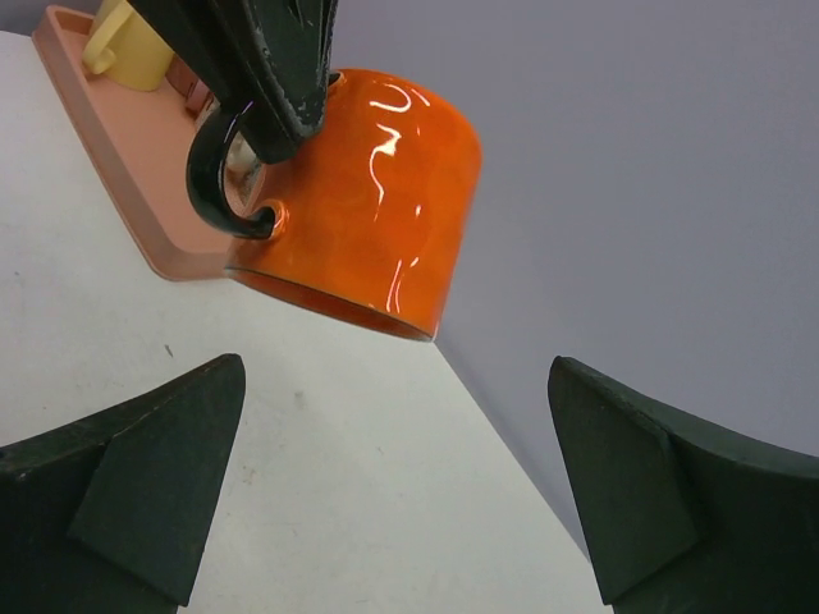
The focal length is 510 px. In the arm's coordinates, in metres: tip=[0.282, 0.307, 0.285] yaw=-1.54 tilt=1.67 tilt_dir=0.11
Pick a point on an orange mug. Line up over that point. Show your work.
Orange mug: at (365, 211)
Spot straight below the gripper: (102, 608)
Offset right in the image ≈ -0.025 m (measured in the arm's xy plane; from this camera angle, the point appears right of the landing spot)
Offset up in the image ≈ 0.044 m
Image right, in the arm's axes = (cos(yaw), sin(yaw)) = (cos(-1.54), sin(-1.54)) = (0.031, -1.000)
Image up, in the arm's axes = (-sin(yaw), cos(yaw)) = (1.000, 0.031)
Move = offset right × image right + offset up × image up = -0.025 × (0.031, -1.000) + 0.044 × (1.000, 0.031) = (0.043, 0.026) m
Target = tip + move = (0.282, 0.307) + (0.043, 0.026) = (0.325, 0.333) m
Length of the move = √(0.043² + 0.026²) = 0.050 m
Lined up already (within 0.02 m)? 0.050 ≥ 0.02, so no
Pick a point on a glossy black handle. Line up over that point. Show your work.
Glossy black handle: at (214, 137)
Spot straight below the gripper: (102, 608)
Offset right in the image ≈ -0.074 m (measured in the arm's xy plane; from this camera angle, the point appears right of the landing spot)
Offset up in the image ≈ 0.046 m
Image right, in the arm's axes = (cos(yaw), sin(yaw)) = (cos(-1.54), sin(-1.54)) = (0.031, -1.000)
Image up, in the arm's axes = (-sin(yaw), cos(yaw)) = (1.000, 0.031)
Move = offset right × image right + offset up × image up = -0.074 × (0.031, -1.000) + 0.046 × (1.000, 0.031) = (0.044, 0.075) m
Target = tip + move = (0.282, 0.307) + (0.044, 0.075) = (0.326, 0.382) m
Length of the move = √(0.044² + 0.075²) = 0.087 m
Lined up already (within 0.02 m)? 0.087 ≥ 0.02, so no
